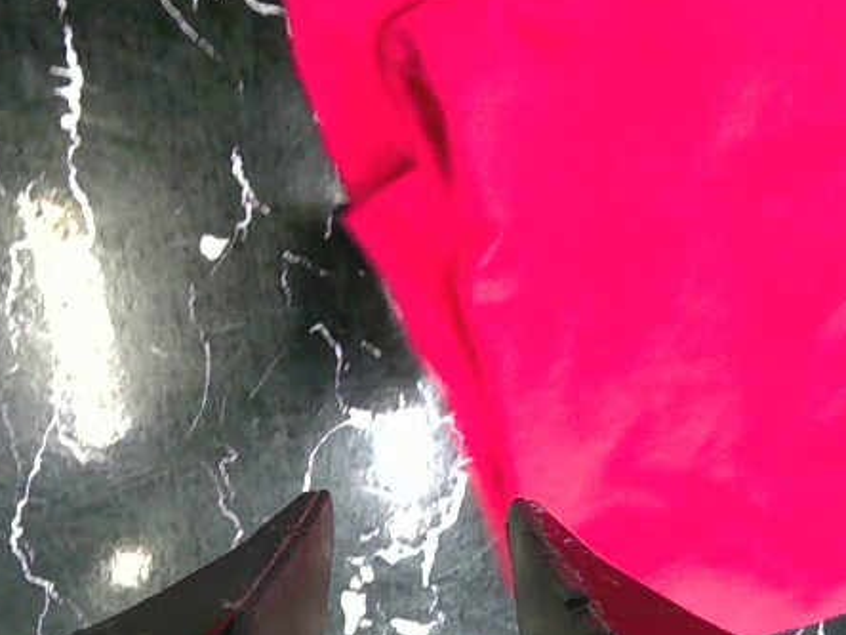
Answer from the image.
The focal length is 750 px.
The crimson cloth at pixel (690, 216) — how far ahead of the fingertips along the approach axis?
7.5 cm

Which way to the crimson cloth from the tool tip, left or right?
right

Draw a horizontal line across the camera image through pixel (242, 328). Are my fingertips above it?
no

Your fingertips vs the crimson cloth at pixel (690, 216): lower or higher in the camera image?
lower

